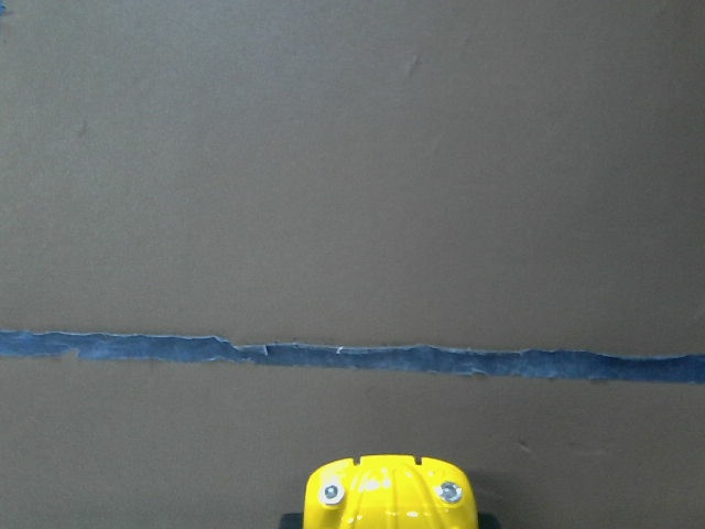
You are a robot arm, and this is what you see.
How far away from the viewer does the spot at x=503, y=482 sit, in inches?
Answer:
6.8in
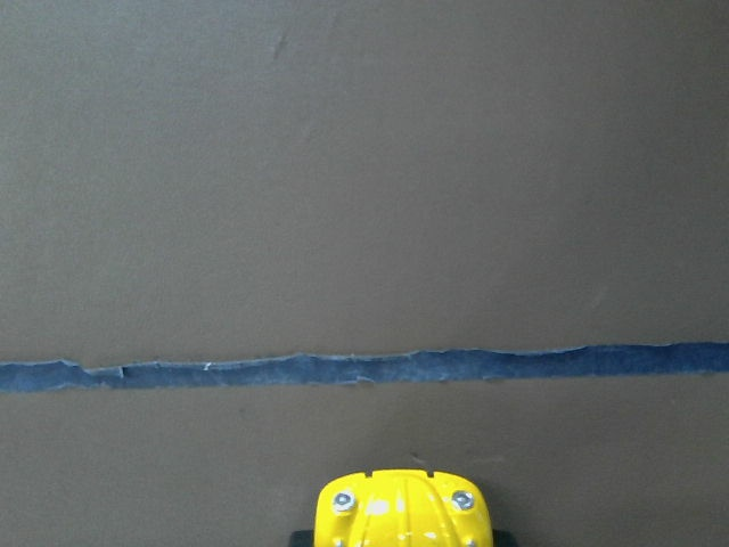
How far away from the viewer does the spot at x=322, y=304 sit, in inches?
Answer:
6.6in
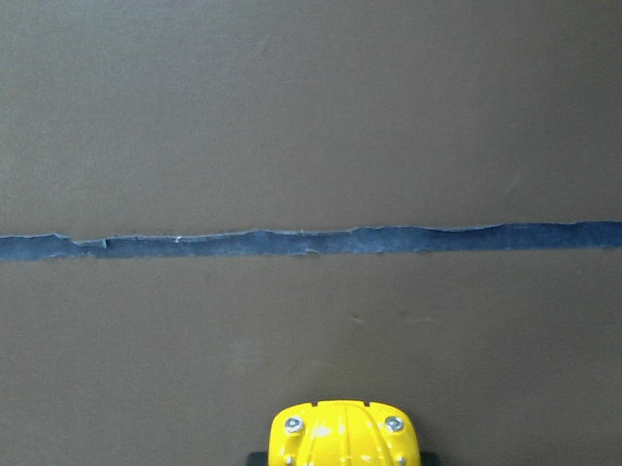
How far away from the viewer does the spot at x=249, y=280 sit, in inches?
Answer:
6.4in
